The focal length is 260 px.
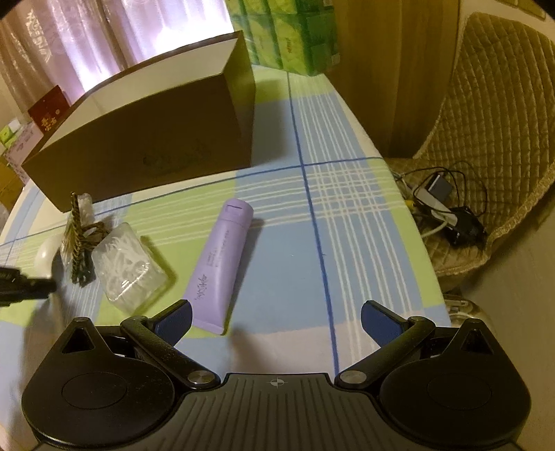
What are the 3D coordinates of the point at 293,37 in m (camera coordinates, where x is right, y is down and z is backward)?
(0.031, -0.370, -0.368)

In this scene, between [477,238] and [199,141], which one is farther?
[477,238]

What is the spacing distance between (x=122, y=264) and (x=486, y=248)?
70.4cm

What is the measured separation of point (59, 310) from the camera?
0.224 meters

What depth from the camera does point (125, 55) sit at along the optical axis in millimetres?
994

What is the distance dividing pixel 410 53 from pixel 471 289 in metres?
0.764

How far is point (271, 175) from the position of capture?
0.923 ft

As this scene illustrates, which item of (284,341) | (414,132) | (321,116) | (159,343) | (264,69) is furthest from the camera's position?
(414,132)

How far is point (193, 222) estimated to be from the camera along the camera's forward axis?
10.28 inches

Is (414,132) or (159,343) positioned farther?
(414,132)

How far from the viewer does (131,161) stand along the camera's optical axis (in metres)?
0.267

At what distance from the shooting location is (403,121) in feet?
2.350

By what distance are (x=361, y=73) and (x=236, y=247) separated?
0.663 m

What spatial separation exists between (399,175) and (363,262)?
586mm

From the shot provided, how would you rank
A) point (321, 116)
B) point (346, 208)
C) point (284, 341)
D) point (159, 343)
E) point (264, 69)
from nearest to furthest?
point (159, 343)
point (284, 341)
point (346, 208)
point (321, 116)
point (264, 69)

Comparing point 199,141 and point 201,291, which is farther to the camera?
point 199,141

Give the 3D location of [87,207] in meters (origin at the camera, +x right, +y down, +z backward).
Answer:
(-0.221, -0.038, -0.244)

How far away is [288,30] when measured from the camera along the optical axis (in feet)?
1.181

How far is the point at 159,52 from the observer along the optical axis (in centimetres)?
107.2

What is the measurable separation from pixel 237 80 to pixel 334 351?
0.286 metres

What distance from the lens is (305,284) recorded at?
0.203 meters

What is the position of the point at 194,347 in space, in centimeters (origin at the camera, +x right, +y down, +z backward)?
(-6.5, 8.5, -18.7)

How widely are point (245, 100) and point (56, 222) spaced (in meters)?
0.369
